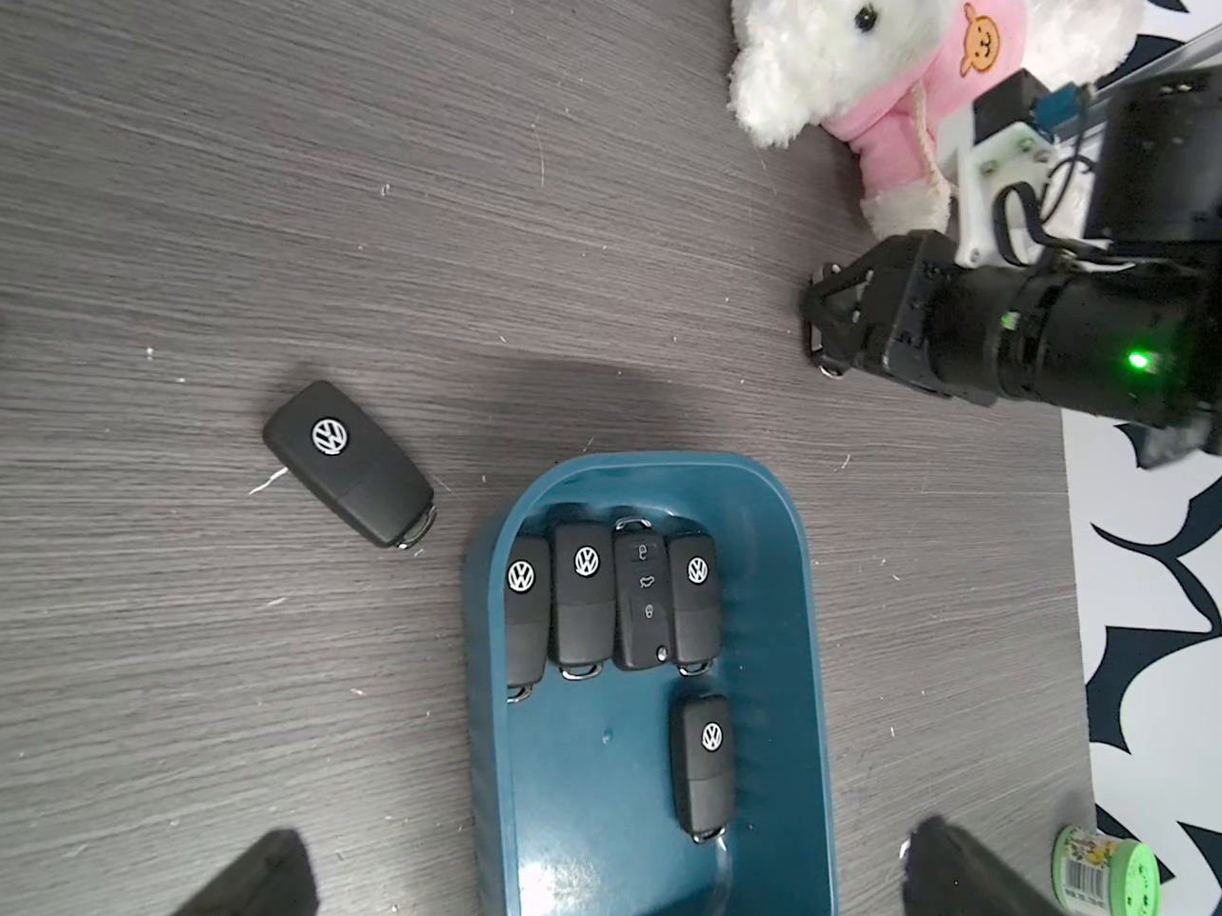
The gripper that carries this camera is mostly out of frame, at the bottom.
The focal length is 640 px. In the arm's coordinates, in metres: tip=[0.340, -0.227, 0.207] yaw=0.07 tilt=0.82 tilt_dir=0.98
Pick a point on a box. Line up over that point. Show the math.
Box: at (603, 846)
Where the gripper would land: (335, 707)
Error right in the image ≈ 0.123 m
Error up in the image ≈ -0.069 m
Image right, in the arm's axes = (cos(yaw), sin(yaw)) = (cos(0.07), sin(0.07)) = (0.998, 0.070)
Image up, in the arm's axes = (-sin(yaw), cos(yaw)) = (-0.070, 0.998)
Move = error right · image right + error up · image up = 0.123 · (0.998, 0.070) + (-0.069) · (-0.070, 0.998) = (0.128, -0.060) m
Target = tip + move = (0.340, -0.227) + (0.128, -0.060) = (0.468, -0.287) m
Length of the move = √(0.128² + (-0.060)²) = 0.141 m
Lined up before moving (within 0.02 m)? 0.141 ≥ 0.02, so no
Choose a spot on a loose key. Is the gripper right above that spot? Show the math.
Loose key: at (350, 463)
Where the gripper would land: (335, 707)
Error right in the image ≈ -0.004 m
Error up in the image ≈ 0.089 m
Image right, in the arm's axes = (cos(yaw), sin(yaw)) = (cos(0.07), sin(0.07)) = (0.998, 0.070)
Image up, in the arm's axes = (-sin(yaw), cos(yaw)) = (-0.070, 0.998)
Move = error right · image right + error up · image up = -0.004 · (0.998, 0.070) + 0.089 · (-0.070, 0.998) = (-0.010, 0.089) m
Target = tip + move = (0.340, -0.227) + (-0.010, 0.089) = (0.330, -0.138) m
Length of the move = √((-0.010)² + 0.089²) = 0.090 m
Lined up (within 0.02 m)? 0.090 ≥ 0.02, so no
